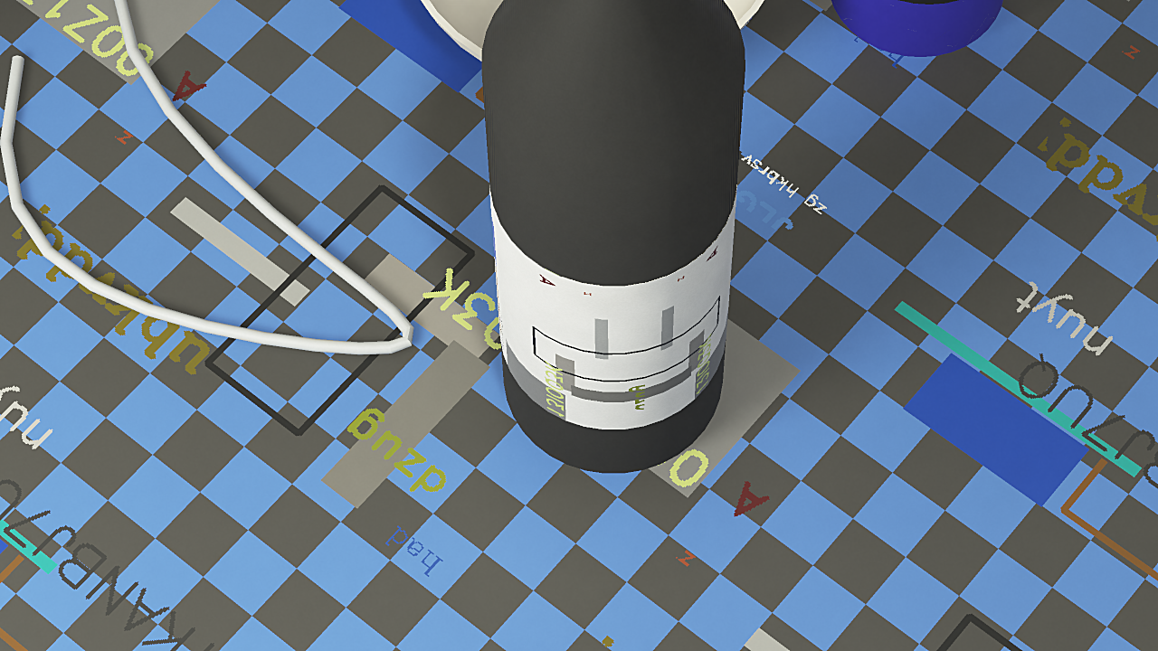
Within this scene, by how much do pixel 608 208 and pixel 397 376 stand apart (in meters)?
0.230

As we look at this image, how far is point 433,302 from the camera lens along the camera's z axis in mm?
1230

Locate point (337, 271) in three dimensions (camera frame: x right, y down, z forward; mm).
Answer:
(-98, -22, 1233)

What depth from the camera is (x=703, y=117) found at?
38.94 inches

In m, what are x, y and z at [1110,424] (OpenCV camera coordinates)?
(0.211, 0.039, 1.202)

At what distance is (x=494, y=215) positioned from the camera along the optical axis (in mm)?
1076

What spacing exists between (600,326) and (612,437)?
0.299ft

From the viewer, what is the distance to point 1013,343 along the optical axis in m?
1.219

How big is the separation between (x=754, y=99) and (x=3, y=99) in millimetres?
317

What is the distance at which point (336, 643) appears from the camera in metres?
1.162

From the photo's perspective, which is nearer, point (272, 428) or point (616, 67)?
point (616, 67)

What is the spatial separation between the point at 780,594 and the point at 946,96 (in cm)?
23.8

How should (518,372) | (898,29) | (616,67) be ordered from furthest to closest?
1. (898,29)
2. (518,372)
3. (616,67)

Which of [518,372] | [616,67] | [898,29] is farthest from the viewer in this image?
[898,29]

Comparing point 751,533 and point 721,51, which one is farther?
point 751,533

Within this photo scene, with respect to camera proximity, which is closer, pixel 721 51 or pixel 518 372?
pixel 721 51

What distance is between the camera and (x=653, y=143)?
984 mm

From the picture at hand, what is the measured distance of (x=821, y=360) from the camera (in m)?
1.216

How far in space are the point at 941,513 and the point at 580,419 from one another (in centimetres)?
14.9

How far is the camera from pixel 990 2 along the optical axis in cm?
126.7

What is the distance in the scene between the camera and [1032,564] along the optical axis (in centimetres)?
117.4

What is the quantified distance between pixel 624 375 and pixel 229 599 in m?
0.183

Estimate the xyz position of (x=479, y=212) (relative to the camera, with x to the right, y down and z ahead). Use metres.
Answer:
(-0.041, -0.047, 1.250)
